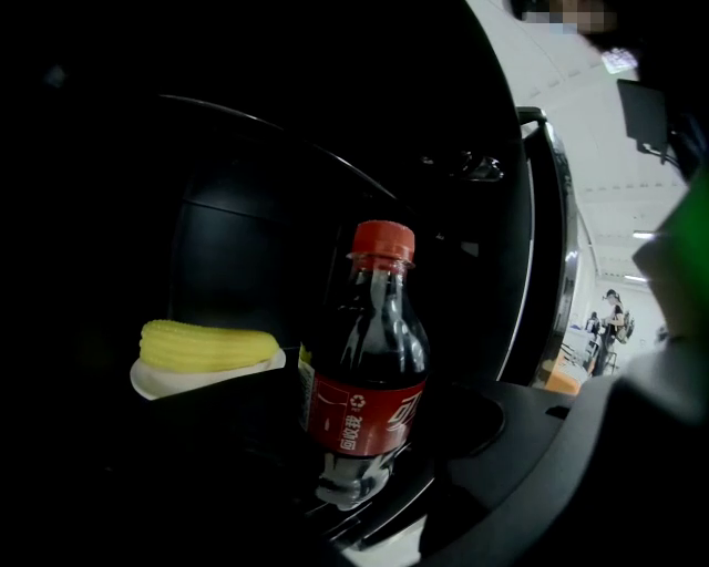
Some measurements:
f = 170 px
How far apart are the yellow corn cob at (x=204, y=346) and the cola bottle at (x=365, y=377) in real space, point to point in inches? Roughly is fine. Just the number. 7
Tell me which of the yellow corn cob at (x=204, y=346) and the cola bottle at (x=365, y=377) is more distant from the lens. yellow corn cob
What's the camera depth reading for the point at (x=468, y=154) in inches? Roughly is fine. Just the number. 5
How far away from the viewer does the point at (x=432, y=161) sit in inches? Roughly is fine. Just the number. 6
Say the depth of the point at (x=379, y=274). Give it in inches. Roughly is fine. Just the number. 3
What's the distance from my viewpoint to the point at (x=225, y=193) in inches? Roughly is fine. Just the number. 8
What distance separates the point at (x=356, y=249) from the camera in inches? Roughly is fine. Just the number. 3
